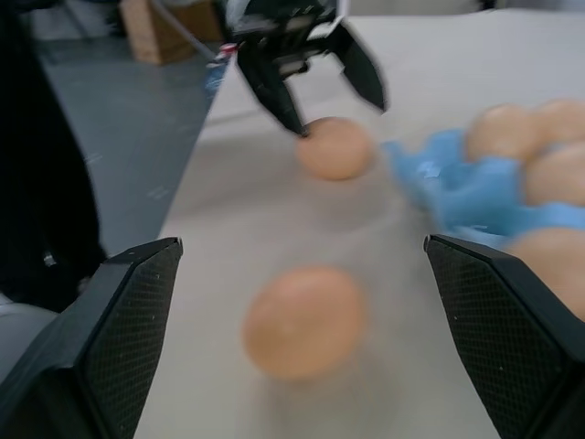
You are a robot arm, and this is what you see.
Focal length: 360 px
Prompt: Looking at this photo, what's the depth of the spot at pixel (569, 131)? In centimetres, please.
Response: 21.5 cm

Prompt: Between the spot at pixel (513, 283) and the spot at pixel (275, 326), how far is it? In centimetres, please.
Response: 8.4 cm

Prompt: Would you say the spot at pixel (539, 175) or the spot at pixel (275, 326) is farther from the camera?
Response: the spot at pixel (539, 175)

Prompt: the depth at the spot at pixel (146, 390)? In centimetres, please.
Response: 7.5 cm

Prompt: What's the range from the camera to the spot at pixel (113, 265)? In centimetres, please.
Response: 7.4 cm

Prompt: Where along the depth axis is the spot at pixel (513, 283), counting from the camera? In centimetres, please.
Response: 6.8 cm

